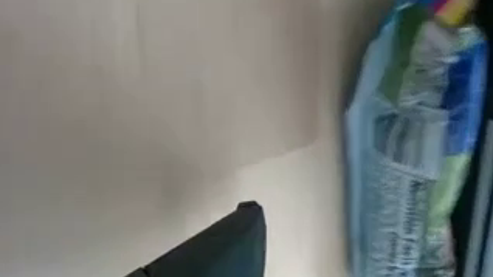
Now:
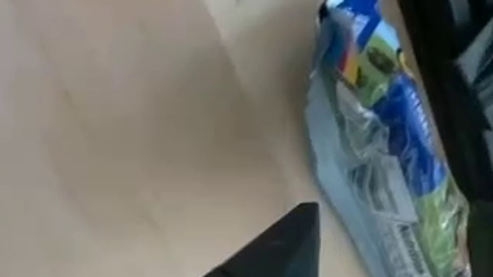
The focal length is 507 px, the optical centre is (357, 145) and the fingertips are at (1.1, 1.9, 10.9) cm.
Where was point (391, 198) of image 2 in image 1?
[418, 152]
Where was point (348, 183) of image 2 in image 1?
[366, 129]
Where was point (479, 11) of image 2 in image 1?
out of view
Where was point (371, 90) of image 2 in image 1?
[459, 38]
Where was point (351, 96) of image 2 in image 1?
[439, 35]
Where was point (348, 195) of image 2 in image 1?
[361, 142]
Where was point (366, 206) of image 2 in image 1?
[379, 157]
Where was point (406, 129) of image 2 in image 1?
[468, 85]
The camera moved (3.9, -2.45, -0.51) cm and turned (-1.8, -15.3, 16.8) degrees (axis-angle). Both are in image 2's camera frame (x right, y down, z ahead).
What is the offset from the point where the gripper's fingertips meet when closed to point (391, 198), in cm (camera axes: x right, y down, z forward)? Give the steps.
Same point in image 1: (418, 152)
Lens distortion: small
Corrected for the turn = (418, 152) rotated by (1.8, 15.3, -16.8) degrees = (558, 96)
Shift in x = 558 - 391 = 167 px
Pixels from centre = 558 - 357 = 201 px
Depth = (focal length * move right - pixels from centre * move ahead) / shift = (507 * 3.9 - 201 * (-0.51)) / 167 = (1977.3 - (-102.51)) / 167 = 2079.81 / 167 = 12.5 cm
Right of the camera = (x - centre x) * depth / focal length = (391 - 357) * 12.5 / 507 = 0.8 cm
Down from the camera = (y - centre y) * depth / focal length = (198 - 145) * 12.5 / 507 = 1.3 cm
Offset = (right, down, depth) - fingertips = (0.8, 1.3, 12.5) - (1.1, 1.9, 10.9) = (-0.3, -0.6, 1.6) cm
If I closed now, would that point be between the fingertips? no
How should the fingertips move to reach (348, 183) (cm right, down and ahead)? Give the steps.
Same point in image 1: (366, 129)
Lens distortion: small
Corrected for the turn = (366, 129) rotated by (1.8, 15.3, -16.8) degrees = (496, 90)
Shift in x = 496 - 348 = 148 px
Pixels from centre = 496 - 357 = 139 px
Depth = (focal length * move right - pixels from centre * move ahead) / shift = (507 * 3.9 - 139 * (-0.51)) / 148 = (1977.3 - (-70.89)) / 148 = 2048.19 / 148 = 13.8 cm
Right of the camera = (x - centre x) * depth / focal length = (348 - 357) * 13.8 / 507 = -0.2 cm
Down from the camera = (y - centre y) * depth / focal length = (183 - 145) * 13.8 / 507 = 1.0 cm
Offset = (right, down, depth) - fingertips = (-0.2, 1.0, 13.8) - (1.1, 1.9, 10.9) = (-1.3, -0.9, 2.9) cm
If I closed now, would that point be between the fingertips? no
